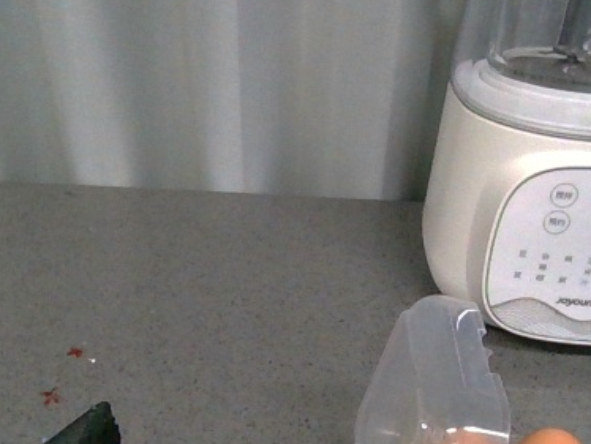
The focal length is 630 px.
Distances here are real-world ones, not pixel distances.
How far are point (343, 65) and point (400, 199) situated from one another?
6.12 inches

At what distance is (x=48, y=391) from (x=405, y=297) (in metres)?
0.281

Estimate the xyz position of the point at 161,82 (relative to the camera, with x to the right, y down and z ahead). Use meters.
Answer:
(-0.133, -0.137, 0.655)

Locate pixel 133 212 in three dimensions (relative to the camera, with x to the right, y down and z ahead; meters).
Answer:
(-0.163, -0.008, 0.647)

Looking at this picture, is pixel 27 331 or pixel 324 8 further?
pixel 324 8

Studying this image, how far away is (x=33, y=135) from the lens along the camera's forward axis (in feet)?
2.261

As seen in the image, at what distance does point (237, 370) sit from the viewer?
42.9 centimetres

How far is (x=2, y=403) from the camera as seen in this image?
15.52 inches

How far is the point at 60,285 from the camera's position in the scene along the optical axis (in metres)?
0.522

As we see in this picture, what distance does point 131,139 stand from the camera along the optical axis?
68.4 cm

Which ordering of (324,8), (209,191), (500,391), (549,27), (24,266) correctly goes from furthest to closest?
(209,191)
(324,8)
(24,266)
(549,27)
(500,391)

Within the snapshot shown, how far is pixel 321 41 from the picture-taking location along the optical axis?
63.2cm

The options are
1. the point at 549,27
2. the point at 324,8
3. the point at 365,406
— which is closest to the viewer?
the point at 365,406

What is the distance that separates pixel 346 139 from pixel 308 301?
0.222 m

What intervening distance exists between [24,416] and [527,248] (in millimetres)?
340

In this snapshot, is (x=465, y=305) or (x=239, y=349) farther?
(x=239, y=349)

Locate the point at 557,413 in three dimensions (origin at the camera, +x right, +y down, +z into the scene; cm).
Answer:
(17.6, 12.8, 40.6)

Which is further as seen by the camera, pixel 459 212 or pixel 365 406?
pixel 459 212

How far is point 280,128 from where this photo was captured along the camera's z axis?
2.193 ft

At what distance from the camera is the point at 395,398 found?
0.254m

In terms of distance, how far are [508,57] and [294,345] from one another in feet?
0.895

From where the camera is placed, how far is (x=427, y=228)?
1.698ft

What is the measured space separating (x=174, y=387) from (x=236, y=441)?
65mm
